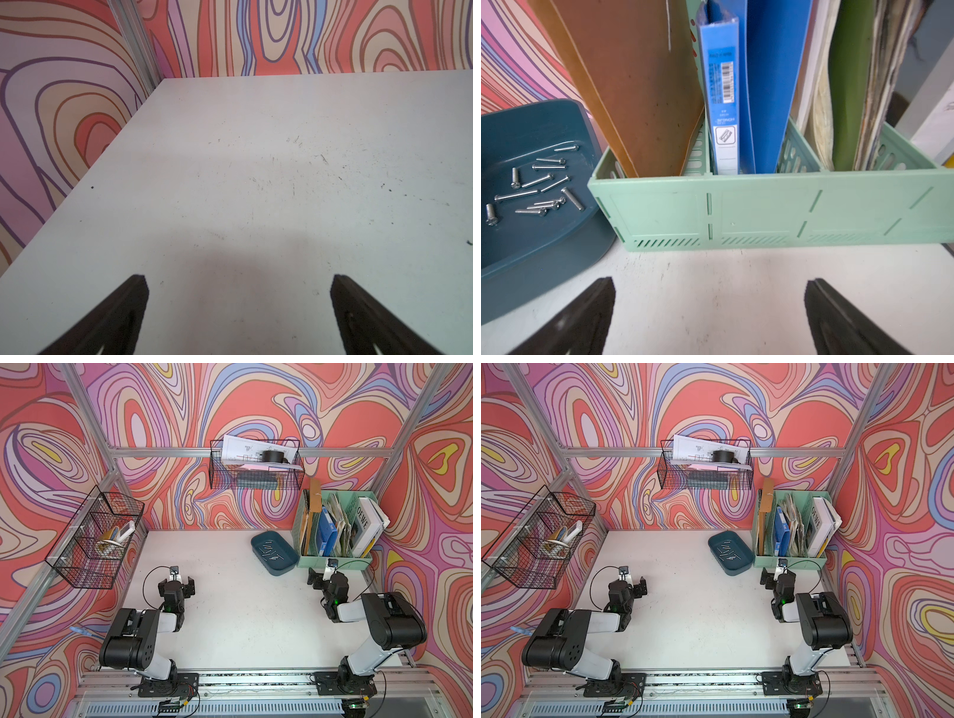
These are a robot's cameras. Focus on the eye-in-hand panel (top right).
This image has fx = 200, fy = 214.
Query: Can you measure the mint green file organizer at (778,212) to the screws at (515,194)? (in mm) Digits only.
Result: 304
Query: Which is closer to the camera if you compare the mint green file organizer at (778,212) and the screws at (515,194)?
Result: mint green file organizer
Query: How far is the spot at pixel (734,231) from me, looking through this camera? (in mm) Digits only.
Result: 182
